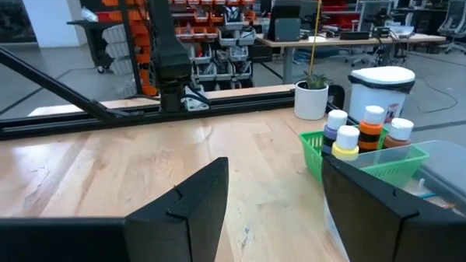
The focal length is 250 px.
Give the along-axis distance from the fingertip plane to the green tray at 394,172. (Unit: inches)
7.9

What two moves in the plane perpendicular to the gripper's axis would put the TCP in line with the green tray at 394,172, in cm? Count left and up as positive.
(-18.6, -12.7)

